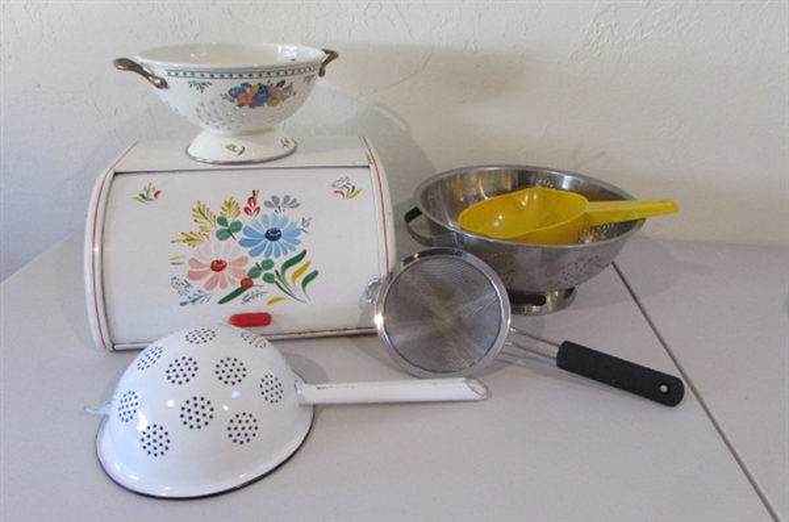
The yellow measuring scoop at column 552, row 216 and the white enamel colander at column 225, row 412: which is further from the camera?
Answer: yellow measuring scoop
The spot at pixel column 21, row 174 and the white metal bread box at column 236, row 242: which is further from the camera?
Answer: spot at pixel column 21, row 174
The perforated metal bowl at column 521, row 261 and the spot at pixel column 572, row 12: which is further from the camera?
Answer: spot at pixel column 572, row 12
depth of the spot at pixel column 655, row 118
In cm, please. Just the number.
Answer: 117.3
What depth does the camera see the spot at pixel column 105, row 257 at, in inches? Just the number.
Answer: 36.0
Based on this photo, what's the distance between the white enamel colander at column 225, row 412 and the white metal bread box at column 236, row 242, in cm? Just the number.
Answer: 22.8
